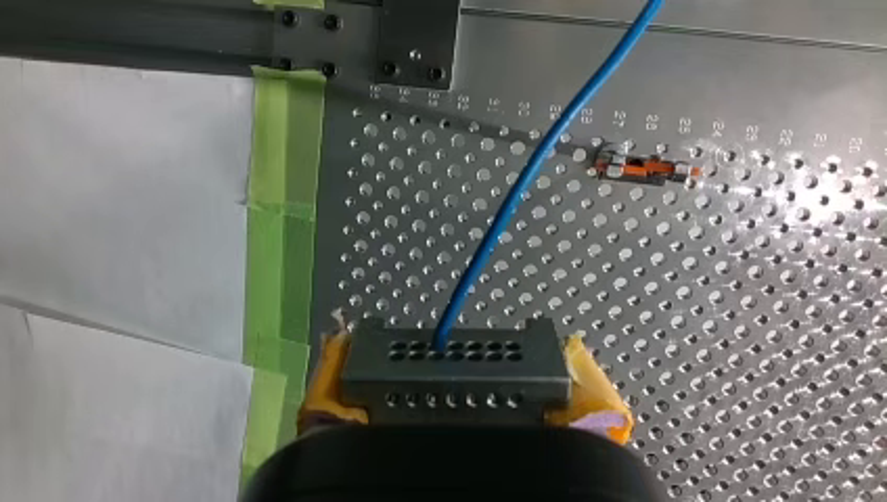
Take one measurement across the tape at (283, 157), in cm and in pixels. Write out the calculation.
Physical size: about 5.1 cm
Opposite edges: (246, 277), (313, 281)
Size in pixels = sqrt((313 - 246)^2 + (281 - 277)^2) = 67 px
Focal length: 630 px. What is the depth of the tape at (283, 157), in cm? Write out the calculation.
Distance from the camera = focal length * physical size / size in pixels = 630 * 5.1 / 67 = 48.0 cm
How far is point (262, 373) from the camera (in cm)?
47.5
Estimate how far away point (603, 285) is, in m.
0.421
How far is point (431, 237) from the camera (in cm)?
43.4
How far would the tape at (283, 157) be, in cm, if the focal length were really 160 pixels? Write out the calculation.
Distance from the camera = focal length * physical size / size in pixels = 160 * 5.1 / 67 = 12.2 cm
